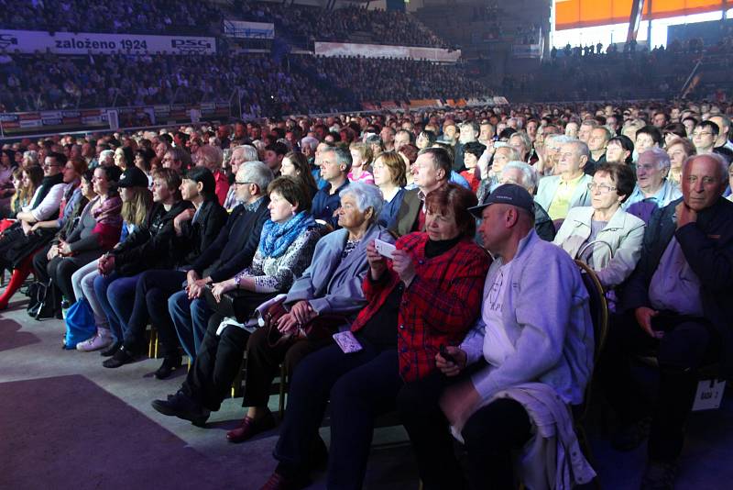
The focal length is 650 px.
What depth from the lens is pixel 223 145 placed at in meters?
12.1

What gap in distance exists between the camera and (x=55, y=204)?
6543 mm

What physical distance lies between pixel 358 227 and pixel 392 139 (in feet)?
22.6

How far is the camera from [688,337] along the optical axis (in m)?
2.96

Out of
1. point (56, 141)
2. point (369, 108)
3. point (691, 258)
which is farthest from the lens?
point (369, 108)

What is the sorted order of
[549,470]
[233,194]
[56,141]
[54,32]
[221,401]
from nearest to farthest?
1. [549,470]
2. [221,401]
3. [233,194]
4. [56,141]
5. [54,32]

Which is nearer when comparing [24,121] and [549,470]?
[549,470]

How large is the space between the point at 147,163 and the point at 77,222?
1.92 metres

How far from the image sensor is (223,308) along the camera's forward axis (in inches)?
152

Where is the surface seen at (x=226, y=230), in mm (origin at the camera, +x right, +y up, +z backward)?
(-1007, 102, -4715)

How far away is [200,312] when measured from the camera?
420 centimetres

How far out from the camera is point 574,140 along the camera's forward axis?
5.25 meters

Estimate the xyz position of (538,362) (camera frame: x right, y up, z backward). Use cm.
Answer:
(65, -45, -247)

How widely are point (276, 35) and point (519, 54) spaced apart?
20133mm

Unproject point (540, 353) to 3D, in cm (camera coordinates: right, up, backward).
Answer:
(65, -41, -246)

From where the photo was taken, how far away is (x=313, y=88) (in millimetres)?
31781

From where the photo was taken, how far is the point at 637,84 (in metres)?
39.8

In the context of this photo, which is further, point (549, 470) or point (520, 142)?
point (520, 142)

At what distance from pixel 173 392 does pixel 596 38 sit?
5033cm

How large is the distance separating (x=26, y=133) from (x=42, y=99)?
11.4 feet

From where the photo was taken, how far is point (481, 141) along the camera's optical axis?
9227 millimetres

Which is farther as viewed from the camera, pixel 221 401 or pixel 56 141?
pixel 56 141

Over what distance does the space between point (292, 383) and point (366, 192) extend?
3.59 feet
